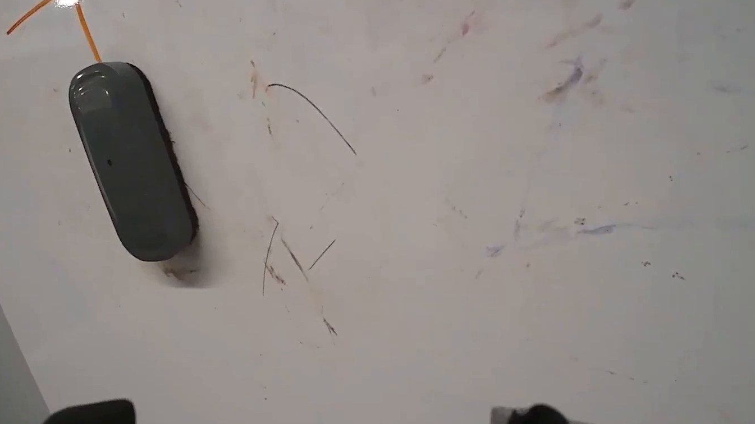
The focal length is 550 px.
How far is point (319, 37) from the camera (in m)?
0.26
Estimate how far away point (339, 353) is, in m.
0.34
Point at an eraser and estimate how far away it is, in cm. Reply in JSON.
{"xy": [132, 162], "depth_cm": 32.2}
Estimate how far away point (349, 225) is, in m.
0.29
